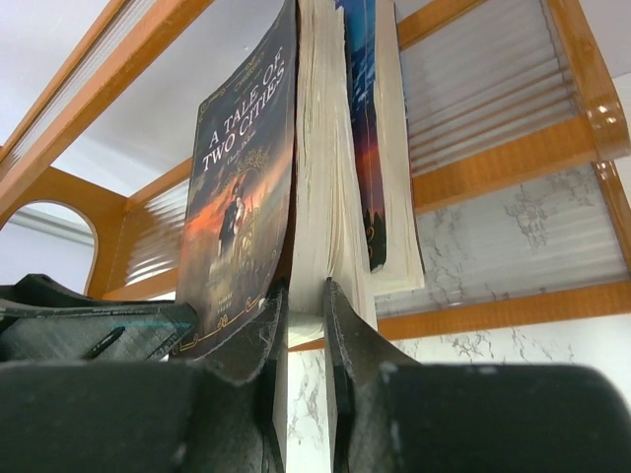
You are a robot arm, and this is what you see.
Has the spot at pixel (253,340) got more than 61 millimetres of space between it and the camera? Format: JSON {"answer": true}
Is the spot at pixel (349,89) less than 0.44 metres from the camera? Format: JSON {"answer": true}
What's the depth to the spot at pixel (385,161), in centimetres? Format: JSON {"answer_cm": 18.7}
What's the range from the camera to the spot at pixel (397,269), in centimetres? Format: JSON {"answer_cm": 16.8}
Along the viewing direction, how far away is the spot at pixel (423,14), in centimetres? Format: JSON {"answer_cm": 25.1}
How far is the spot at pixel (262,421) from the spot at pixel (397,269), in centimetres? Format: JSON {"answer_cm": 11.7}
